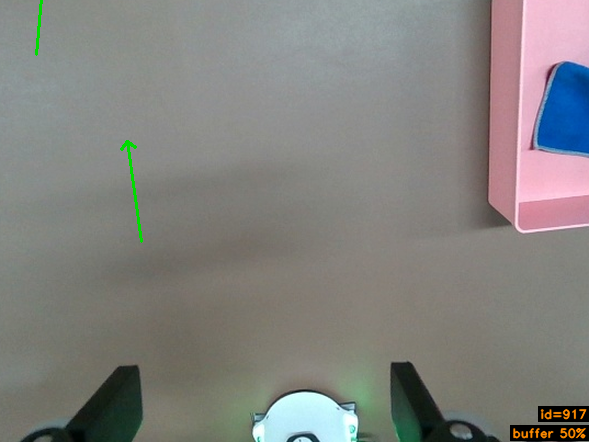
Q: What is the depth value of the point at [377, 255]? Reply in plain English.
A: Its depth is about 67.4 cm.
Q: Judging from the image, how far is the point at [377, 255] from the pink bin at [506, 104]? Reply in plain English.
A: Roughly 28.3 cm in a straight line.
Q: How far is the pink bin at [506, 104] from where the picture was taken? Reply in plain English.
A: 54.7 cm or so.
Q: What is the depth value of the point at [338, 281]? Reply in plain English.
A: The camera is 68.8 cm from the point at [338, 281].
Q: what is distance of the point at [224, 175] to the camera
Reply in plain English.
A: Approximately 63.4 cm.
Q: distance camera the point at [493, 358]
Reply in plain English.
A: Somewhere near 73.4 cm.
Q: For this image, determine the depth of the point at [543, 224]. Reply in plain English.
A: Approximately 56.6 cm.
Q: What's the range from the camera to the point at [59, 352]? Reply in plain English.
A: Roughly 72.7 cm from the viewpoint.
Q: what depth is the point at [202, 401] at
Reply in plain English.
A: 75.8 cm from the camera.
